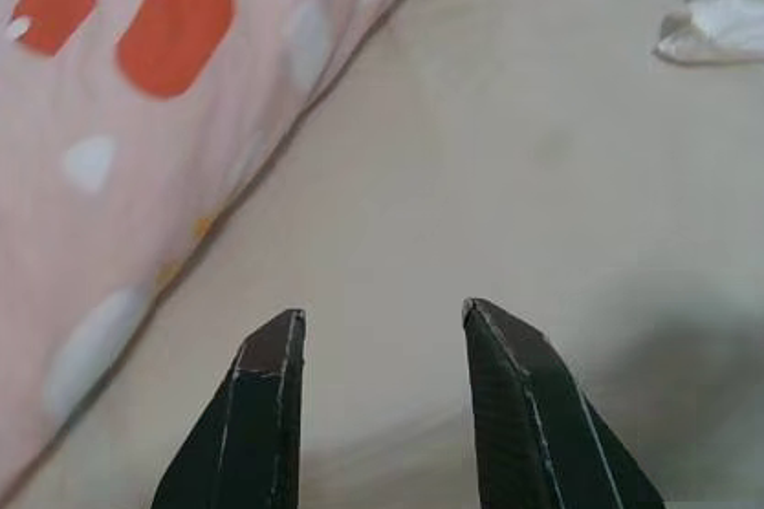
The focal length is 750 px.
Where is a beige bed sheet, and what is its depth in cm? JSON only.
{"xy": [502, 151], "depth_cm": 41.6}
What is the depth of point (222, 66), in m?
0.355
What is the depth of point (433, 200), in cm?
40.9
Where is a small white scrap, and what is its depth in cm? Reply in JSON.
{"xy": [719, 26], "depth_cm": 41.1}
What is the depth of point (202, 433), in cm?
8.3
